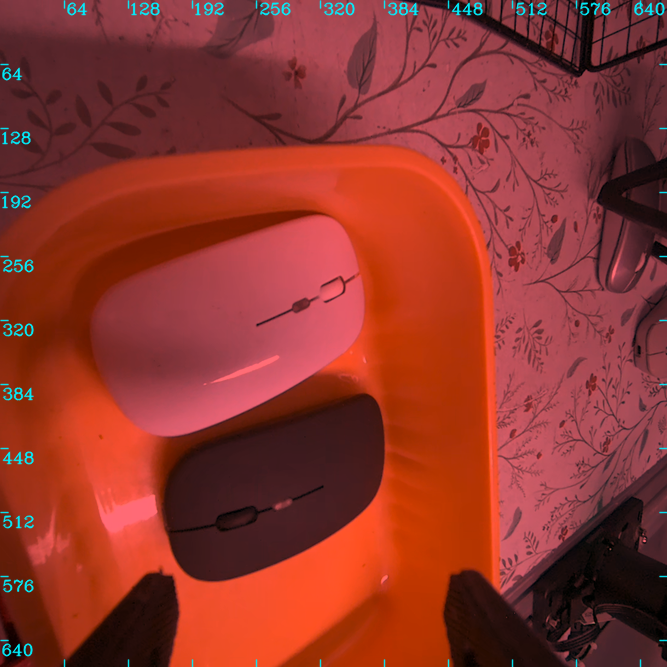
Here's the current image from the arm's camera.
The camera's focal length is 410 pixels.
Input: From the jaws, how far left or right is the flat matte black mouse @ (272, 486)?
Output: 0.012 metres left
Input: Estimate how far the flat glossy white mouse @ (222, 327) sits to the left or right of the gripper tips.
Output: 0.028 metres left
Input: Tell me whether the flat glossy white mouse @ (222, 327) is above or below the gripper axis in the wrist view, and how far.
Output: 0.036 metres up
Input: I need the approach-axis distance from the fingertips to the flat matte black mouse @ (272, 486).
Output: 0.058 metres
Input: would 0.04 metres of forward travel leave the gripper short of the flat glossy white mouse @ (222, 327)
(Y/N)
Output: Y
